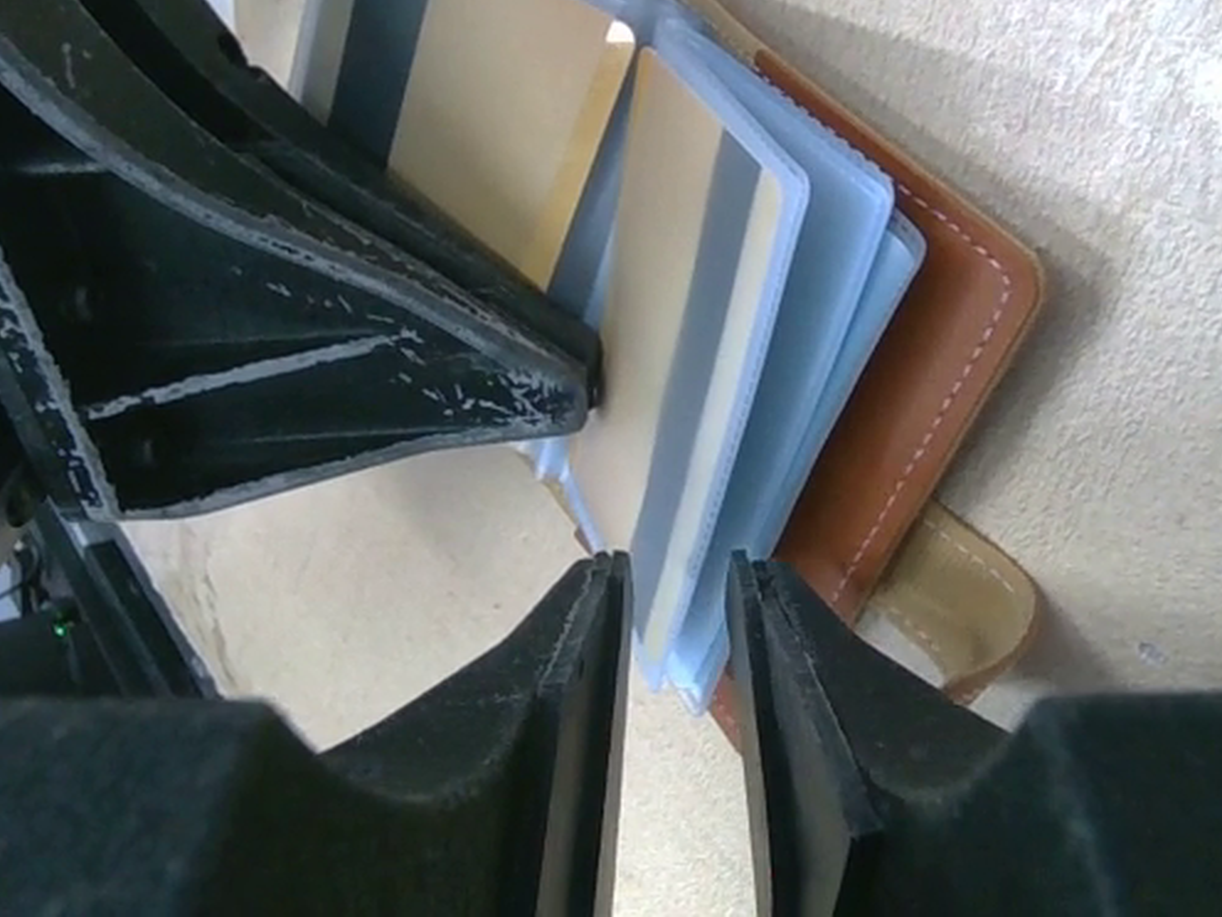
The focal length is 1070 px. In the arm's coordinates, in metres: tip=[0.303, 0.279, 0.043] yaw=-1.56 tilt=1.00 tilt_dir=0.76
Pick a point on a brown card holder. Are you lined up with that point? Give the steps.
Brown card holder: pixel (964, 610)
Spot straight below the gripper: (717, 519)
Error right in the picture ≈ 0.028 m
Error up in the picture ≈ -0.010 m
Picture right, in the arm's axes = (cos(yaw), sin(yaw)) = (cos(-1.56), sin(-1.56)) = (0.011, -1.000)
Picture up, in the arm's axes = (-sin(yaw), cos(yaw)) = (1.000, 0.011)
Move = error right * picture right + error up * picture up = 0.028 * (0.011, -1.000) + (-0.010) * (1.000, 0.011) = (-0.010, -0.028) m
Goal = tip + move = (0.303, 0.279) + (-0.010, -0.028) = (0.293, 0.251) m
Distance to move = sqrt((-0.010)^2 + (-0.028)^2) = 0.030 m
Lined up (within 0.02 m)? 0.030 >= 0.02, so no
